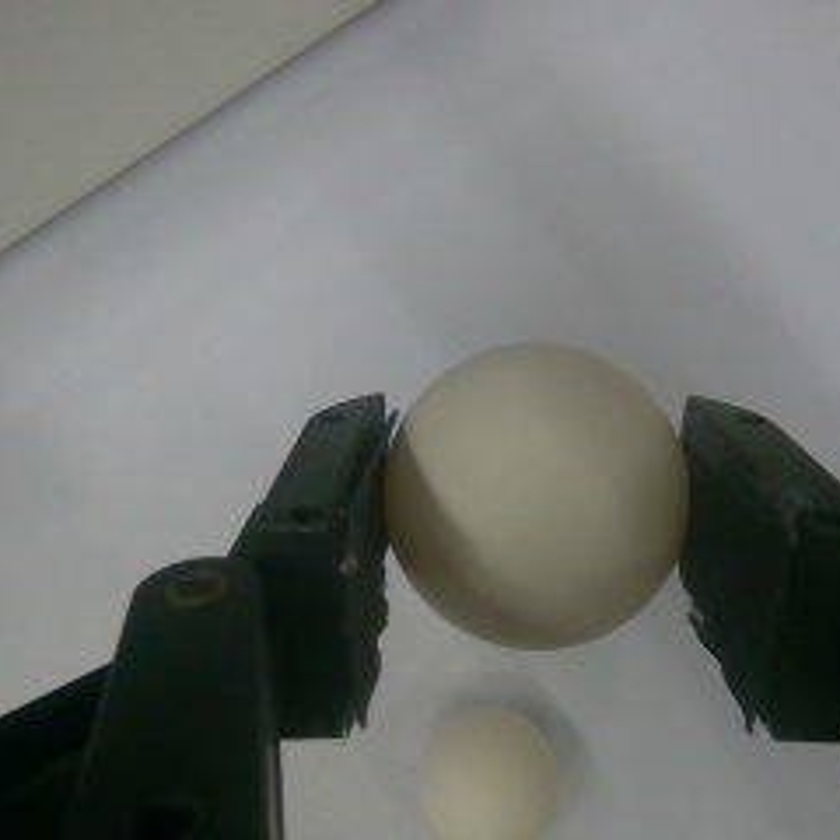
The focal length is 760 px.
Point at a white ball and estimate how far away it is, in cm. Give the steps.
Pixel: (491, 775)
Edges: (425, 773), (558, 773)
Size in the image = 558 − 425 = 133 px
Actual size ≈ 3.8 cm
Distance from the camera = focal length × actual size ÷ size in the image = 760 × 3.8 ÷ 133 = 21.7 cm
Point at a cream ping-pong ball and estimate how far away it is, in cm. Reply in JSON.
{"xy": [537, 484], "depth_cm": 7.5}
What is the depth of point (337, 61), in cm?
27.5
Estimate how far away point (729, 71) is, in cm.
27.4
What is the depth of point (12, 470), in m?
0.253
